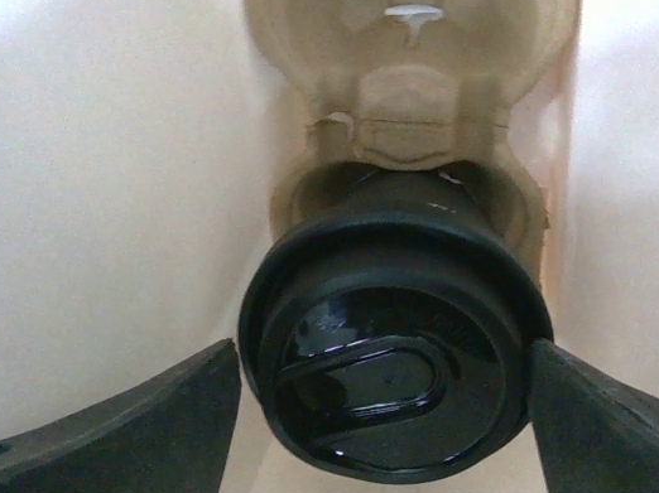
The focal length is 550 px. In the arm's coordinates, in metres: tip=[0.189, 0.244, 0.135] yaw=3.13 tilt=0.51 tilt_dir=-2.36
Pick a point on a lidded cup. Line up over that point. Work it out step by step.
Lidded cup: pixel (394, 390)
Spot straight below the gripper: (379, 349)
Gap right in the picture: about 0.000 m
Gap up in the picture: about -0.007 m
Picture right, in the arm's axes = (cos(yaw), sin(yaw)) = (cos(3.13), sin(3.13)) = (-1.000, 0.012)
Picture up, in the arm's axes = (-sin(yaw), cos(yaw)) = (-0.012, -1.000)
Move = gap right * picture right + gap up * picture up = 0.000 * (-1.000, 0.012) + (-0.007) * (-0.012, -1.000) = (0.000, 0.007) m
Target = tip + move = (0.189, 0.244) + (0.000, 0.007) = (0.189, 0.251) m
Distance to move = sqrt(0.000^2 + 0.007^2) = 0.007 m
Already lined up (within 0.02 m)? 0.007 < 0.02, so yes
